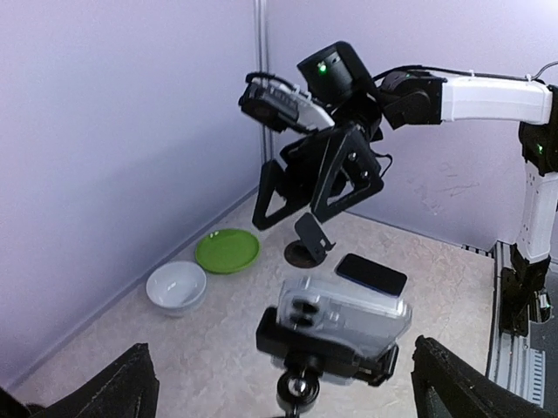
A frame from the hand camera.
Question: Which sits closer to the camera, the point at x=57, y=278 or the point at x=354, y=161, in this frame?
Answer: point at x=354, y=161

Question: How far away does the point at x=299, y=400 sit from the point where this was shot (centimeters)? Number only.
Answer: 16.0

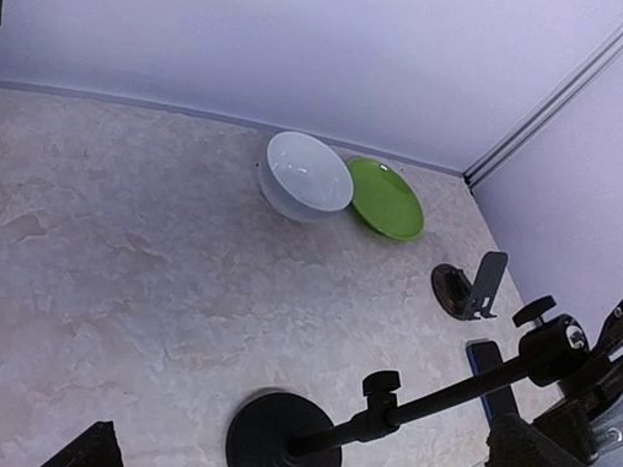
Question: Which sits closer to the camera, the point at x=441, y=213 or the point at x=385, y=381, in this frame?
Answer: point at x=385, y=381

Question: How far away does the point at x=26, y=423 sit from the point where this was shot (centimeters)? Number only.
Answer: 26.0

